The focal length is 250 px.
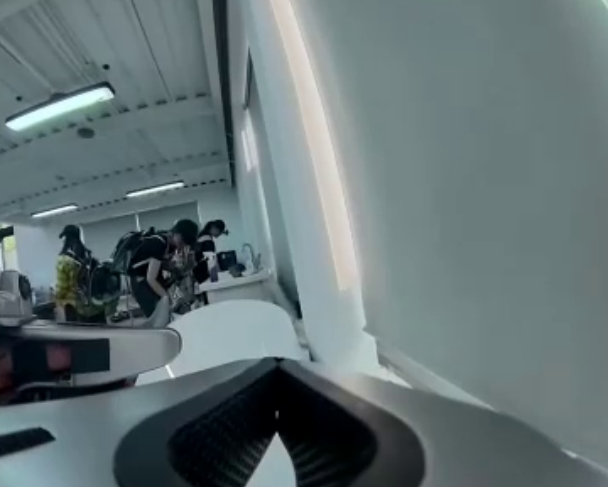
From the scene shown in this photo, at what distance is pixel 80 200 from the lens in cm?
345.1

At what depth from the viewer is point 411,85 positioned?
42.6cm

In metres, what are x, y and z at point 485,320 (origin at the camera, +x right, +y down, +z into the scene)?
(0.300, 0.126, 0.373)

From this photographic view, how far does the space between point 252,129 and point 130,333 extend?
2.702 m

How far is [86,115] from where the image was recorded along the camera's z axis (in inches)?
85.53

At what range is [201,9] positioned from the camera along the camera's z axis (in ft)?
4.234

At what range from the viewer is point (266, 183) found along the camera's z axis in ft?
7.548

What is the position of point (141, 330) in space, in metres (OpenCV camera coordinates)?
(-0.090, 0.050, 0.122)

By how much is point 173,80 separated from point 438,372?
3081mm

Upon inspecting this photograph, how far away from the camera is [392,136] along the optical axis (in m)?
0.522

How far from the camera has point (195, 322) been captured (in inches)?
49.49

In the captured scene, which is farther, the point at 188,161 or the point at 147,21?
the point at 188,161

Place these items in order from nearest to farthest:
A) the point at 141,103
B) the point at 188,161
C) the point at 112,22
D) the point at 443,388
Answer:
the point at 443,388, the point at 112,22, the point at 141,103, the point at 188,161

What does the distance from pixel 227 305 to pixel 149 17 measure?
7.351 ft

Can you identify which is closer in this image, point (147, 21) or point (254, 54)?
point (254, 54)

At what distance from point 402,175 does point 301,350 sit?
2.375ft

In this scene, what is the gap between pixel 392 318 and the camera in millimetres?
670

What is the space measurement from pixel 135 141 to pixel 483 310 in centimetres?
412.1

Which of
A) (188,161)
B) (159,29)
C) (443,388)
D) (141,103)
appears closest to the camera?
(443,388)

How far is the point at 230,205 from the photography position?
422.3 cm

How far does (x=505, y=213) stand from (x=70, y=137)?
3.869 metres

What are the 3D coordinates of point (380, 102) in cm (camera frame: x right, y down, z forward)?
(17.8, -31.6, 52.7)

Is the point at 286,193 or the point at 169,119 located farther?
the point at 169,119
